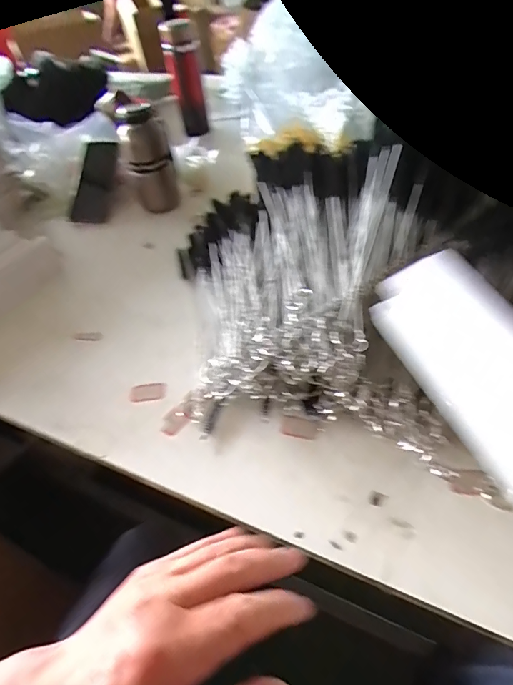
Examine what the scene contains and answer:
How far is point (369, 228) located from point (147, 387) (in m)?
0.292

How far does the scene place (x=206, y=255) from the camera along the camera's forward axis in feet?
1.762

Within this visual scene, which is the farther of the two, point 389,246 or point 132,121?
point 132,121

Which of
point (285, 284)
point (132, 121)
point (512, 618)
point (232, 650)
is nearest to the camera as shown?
point (232, 650)

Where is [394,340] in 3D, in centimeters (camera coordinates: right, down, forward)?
(10.6, -0.1, 31.2)

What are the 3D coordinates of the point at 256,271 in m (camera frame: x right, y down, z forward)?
(0.000, -0.081, 0.467)

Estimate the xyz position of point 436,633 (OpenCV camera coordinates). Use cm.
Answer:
(36.5, 58.9, 82.5)

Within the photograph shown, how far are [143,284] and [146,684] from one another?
1.574ft

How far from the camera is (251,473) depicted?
0.381 meters

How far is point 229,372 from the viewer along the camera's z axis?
41.7cm

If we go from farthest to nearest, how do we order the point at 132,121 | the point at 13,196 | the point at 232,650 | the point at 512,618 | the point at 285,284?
the point at 13,196, the point at 132,121, the point at 285,284, the point at 512,618, the point at 232,650

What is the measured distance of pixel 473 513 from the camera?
0.342 m

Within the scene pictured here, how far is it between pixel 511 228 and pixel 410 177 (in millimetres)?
110

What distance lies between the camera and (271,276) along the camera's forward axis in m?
0.448

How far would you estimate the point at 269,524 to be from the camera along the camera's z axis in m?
0.353

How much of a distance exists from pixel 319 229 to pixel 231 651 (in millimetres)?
377

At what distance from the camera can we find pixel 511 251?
0.395 m

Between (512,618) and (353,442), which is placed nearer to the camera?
(512,618)

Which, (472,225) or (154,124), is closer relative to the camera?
(472,225)

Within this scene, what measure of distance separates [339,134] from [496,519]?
1.864 ft

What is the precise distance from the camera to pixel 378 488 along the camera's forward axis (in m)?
0.360

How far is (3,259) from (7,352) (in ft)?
0.456

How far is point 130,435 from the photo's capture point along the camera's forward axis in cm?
42.6
